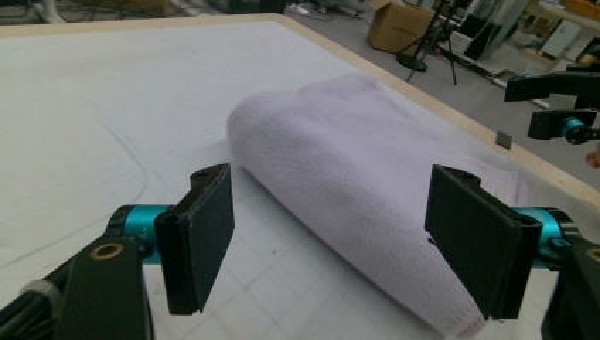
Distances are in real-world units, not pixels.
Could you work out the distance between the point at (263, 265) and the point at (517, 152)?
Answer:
40.3 cm.
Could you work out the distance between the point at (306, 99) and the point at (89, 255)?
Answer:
18.9 cm.
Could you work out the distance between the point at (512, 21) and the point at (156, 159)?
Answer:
372.0 cm.
